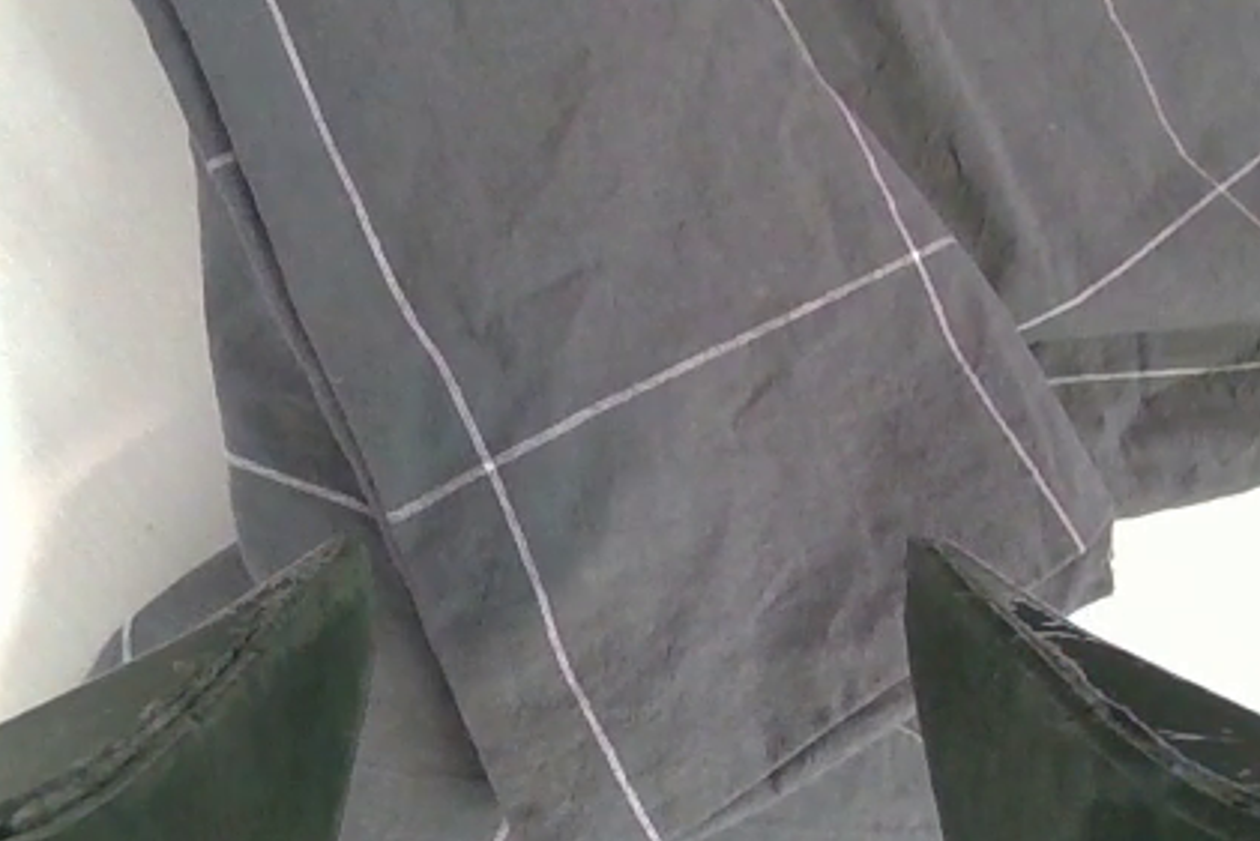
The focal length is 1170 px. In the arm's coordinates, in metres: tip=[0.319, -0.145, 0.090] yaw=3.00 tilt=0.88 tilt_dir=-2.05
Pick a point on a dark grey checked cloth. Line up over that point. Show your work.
Dark grey checked cloth: pixel (785, 139)
Going straight down, the gripper lands at: (570, 538)
Gap right in the image ≈ 0.049 m
Gap up in the image ≈ 0.065 m
Image right, in the arm's axes = (cos(yaw), sin(yaw)) = (cos(3.00), sin(3.00)) = (-0.990, 0.141)
Image up, in the arm's axes = (-sin(yaw), cos(yaw)) = (-0.141, -0.990)
Move = gap right * image right + gap up * image up = 0.049 * (-0.990, 0.141) + 0.065 * (-0.141, -0.990) = (-0.058, -0.057) m
Goal = tip + move = (0.319, -0.145) + (-0.058, -0.057) = (0.261, -0.202) m
Length of the move = sqrt((-0.058)^2 + (-0.057)^2) = 0.081 m
Lined up already (within 0.02 m)? 0.081 >= 0.02, so no
